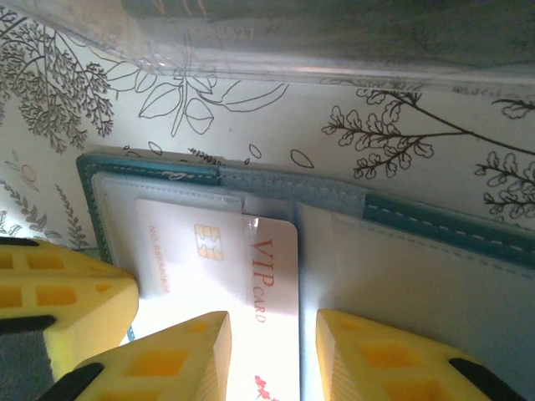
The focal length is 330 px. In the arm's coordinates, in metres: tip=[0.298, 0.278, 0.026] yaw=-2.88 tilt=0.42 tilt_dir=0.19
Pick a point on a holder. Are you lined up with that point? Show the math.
Holder: pixel (284, 180)
Going straight down, the gripper lands at: (280, 313)
Offset right in the image ≈ -0.001 m
Offset up in the image ≈ 0.040 m
Image right, in the arm's axes = (cos(yaw), sin(yaw)) = (cos(-2.88), sin(-2.88)) = (-0.966, -0.259)
Image up, in the arm's axes = (-sin(yaw), cos(yaw)) = (0.259, -0.966)
Move = offset right × image right + offset up × image up = -0.001 × (-0.966, -0.259) + 0.040 × (0.259, -0.966) = (0.011, -0.038) m
Target = tip + move = (0.298, 0.278) + (0.011, -0.038) = (0.309, 0.240) m
Length of the move = √(0.011² + (-0.038)²) = 0.040 m
Lined up (within 0.02 m)? 0.040 ≥ 0.02, so no
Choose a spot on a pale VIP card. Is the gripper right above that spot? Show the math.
Pale VIP card: pixel (201, 251)
Going straight down, the gripper lands at: (280, 313)
Offset right in the image ≈ -0.027 m
Offset up in the image ≈ 0.015 m
Image right, in the arm's axes = (cos(yaw), sin(yaw)) = (cos(-2.88), sin(-2.88)) = (-0.966, -0.259)
Image up, in the arm's axes = (-sin(yaw), cos(yaw)) = (0.259, -0.966)
Move = offset right × image right + offset up × image up = -0.027 × (-0.966, -0.259) + 0.015 × (0.259, -0.966) = (0.030, -0.007) m
Target = tip + move = (0.298, 0.278) + (0.030, -0.007) = (0.328, 0.271) m
Length of the move = √(0.030² + (-0.007)²) = 0.031 m
Lined up (within 0.02 m)? 0.031 ≥ 0.02, so no
